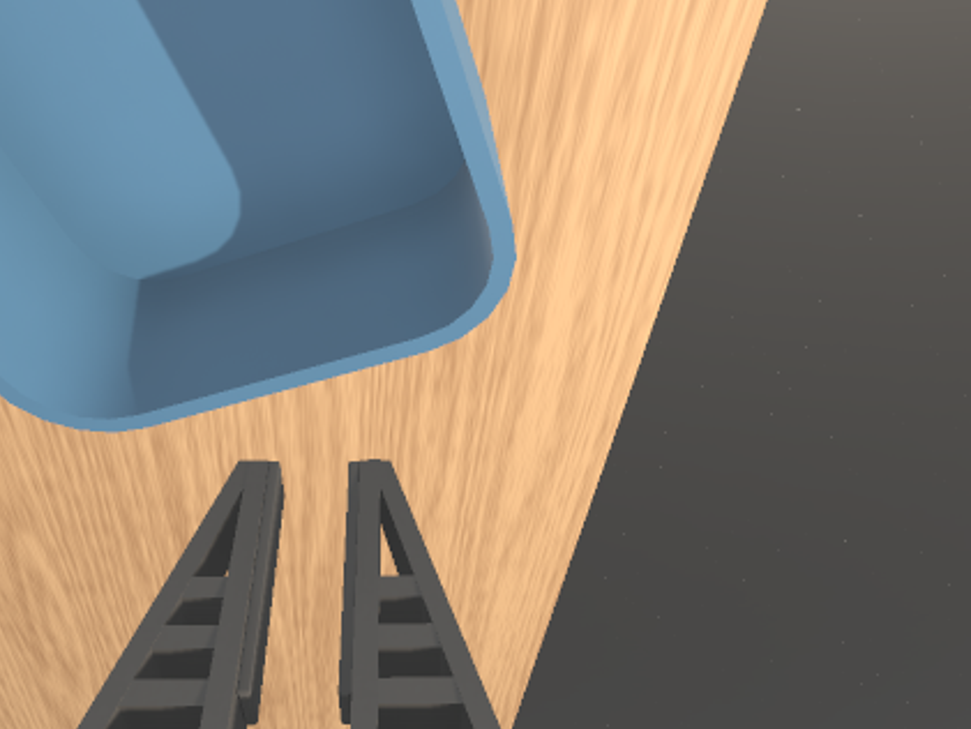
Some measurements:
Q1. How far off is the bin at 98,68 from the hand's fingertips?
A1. It measures 0.195m.

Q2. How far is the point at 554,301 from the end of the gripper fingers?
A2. roughly 0.227m

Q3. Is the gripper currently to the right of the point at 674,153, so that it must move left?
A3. no

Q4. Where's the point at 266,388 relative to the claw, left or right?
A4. Pretty sure it's left.

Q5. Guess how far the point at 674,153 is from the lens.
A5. 0.283m.

